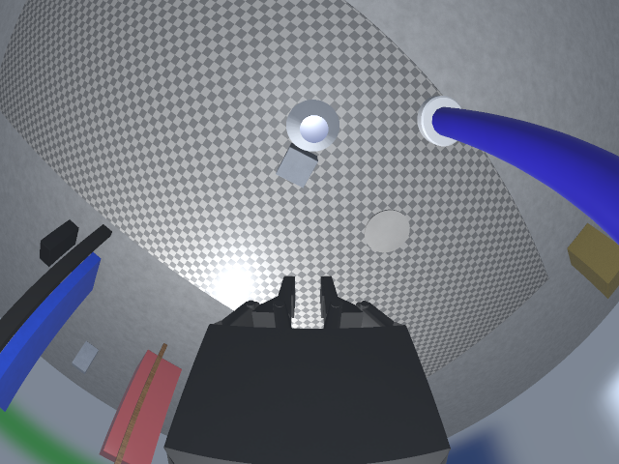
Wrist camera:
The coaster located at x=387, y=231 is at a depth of 50.8 cm.
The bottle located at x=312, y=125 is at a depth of 26.9 cm.
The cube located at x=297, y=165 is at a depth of 40.5 cm.
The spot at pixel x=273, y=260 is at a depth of 53.9 cm.
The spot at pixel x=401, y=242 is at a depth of 51.9 cm.
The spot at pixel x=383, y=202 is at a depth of 48.5 cm.
